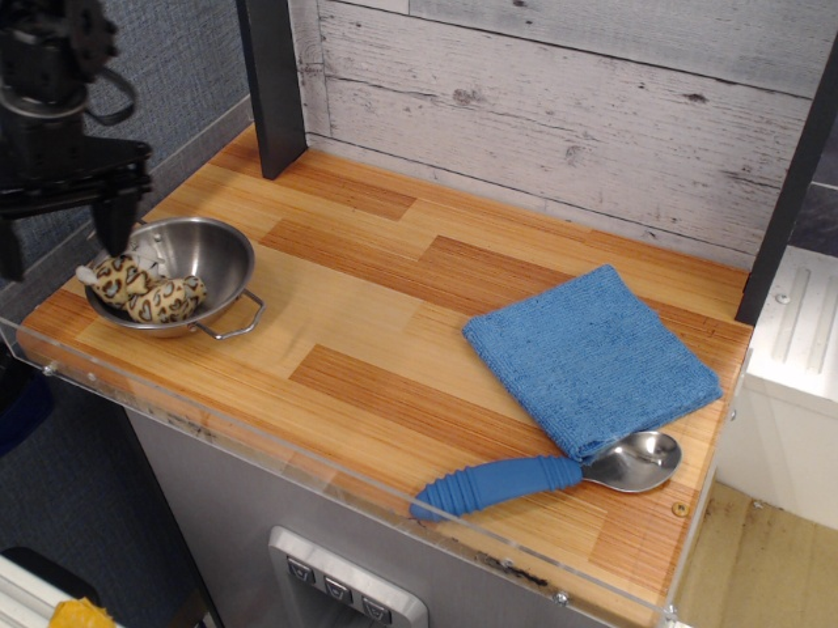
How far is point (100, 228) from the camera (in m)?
0.463
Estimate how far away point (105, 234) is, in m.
0.458
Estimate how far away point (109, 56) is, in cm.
37.9
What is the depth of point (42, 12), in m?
0.354
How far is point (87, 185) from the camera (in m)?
0.426
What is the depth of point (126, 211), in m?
0.437
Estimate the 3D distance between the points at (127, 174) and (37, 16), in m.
0.098
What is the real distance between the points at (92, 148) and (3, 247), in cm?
6.8
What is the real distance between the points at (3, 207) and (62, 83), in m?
0.082
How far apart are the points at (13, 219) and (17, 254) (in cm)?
2.2
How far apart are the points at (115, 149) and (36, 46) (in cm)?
8.5
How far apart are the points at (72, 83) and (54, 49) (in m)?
0.026
